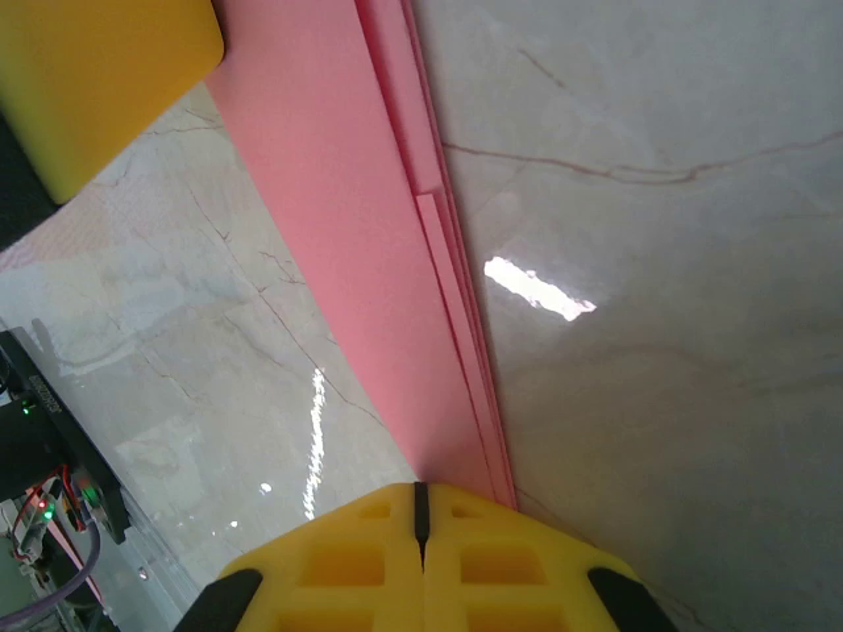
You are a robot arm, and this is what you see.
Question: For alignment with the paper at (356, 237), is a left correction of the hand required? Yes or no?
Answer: yes

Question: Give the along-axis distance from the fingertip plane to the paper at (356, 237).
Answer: 0.4in

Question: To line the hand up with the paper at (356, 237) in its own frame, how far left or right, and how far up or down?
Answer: left: 0.4in, then up: 1.9in

